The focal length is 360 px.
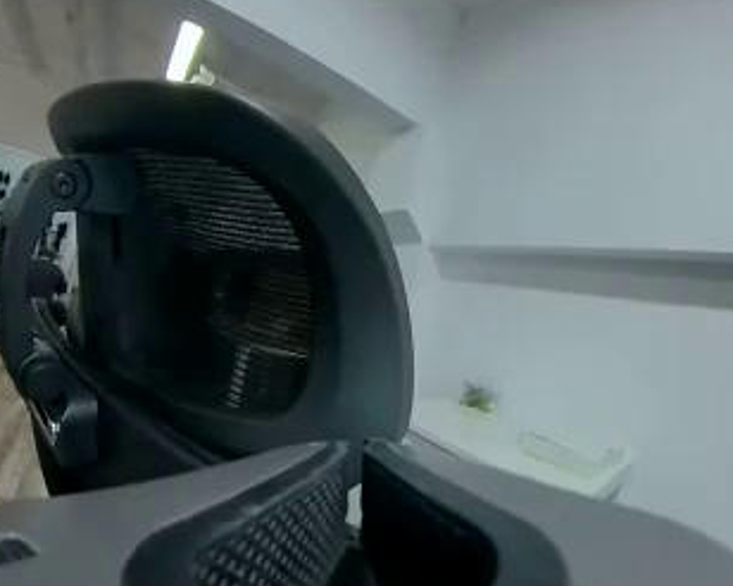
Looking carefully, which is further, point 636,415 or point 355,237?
point 636,415

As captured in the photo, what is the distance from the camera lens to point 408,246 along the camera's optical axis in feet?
6.525

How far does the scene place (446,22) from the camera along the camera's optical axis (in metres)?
1.939

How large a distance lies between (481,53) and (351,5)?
2.697ft

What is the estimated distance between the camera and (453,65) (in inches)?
78.50

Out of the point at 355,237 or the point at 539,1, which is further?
the point at 539,1

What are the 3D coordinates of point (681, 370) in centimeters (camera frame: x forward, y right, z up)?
(100.8, 109.6, -28.4)

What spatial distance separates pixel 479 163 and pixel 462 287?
644 mm

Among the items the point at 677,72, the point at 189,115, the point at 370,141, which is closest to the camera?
the point at 189,115

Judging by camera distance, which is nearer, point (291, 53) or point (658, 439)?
point (658, 439)

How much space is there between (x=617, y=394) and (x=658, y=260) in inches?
20.52

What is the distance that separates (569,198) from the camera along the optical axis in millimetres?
1319

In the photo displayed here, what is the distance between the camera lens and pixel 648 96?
1.076 m

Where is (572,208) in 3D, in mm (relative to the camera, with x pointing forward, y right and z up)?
(1305, 829, 333)

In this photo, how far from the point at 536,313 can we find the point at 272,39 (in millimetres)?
1725

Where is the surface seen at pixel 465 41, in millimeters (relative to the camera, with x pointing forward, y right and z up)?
(1954, 637, 1604)

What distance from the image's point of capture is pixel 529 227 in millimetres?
1452

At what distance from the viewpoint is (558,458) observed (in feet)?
3.213

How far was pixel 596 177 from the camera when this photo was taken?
48.65 inches

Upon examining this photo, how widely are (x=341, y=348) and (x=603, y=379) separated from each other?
1.447 meters

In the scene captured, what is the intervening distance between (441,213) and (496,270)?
0.433 m

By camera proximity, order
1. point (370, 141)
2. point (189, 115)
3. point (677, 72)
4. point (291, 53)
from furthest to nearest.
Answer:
point (370, 141), point (291, 53), point (677, 72), point (189, 115)

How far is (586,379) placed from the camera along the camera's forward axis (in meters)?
1.279
